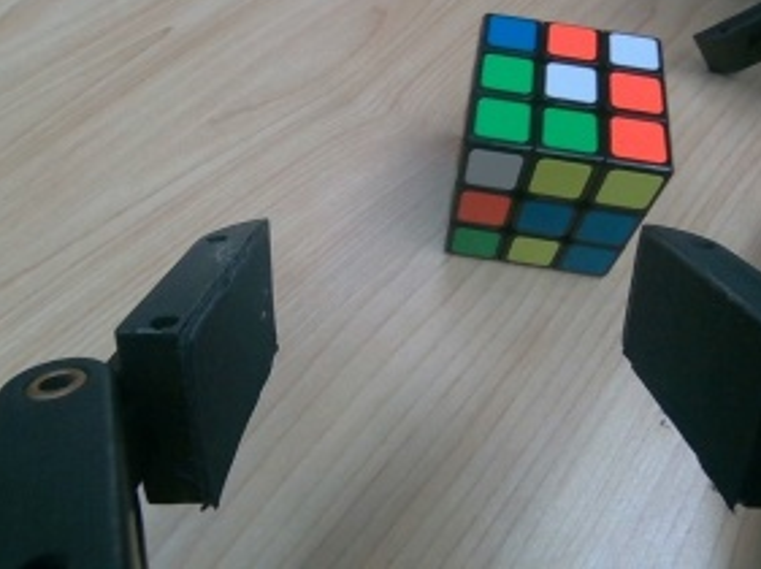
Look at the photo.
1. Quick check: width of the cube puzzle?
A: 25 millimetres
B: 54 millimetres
B
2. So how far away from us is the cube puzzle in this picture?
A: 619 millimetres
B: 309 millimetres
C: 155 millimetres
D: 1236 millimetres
C
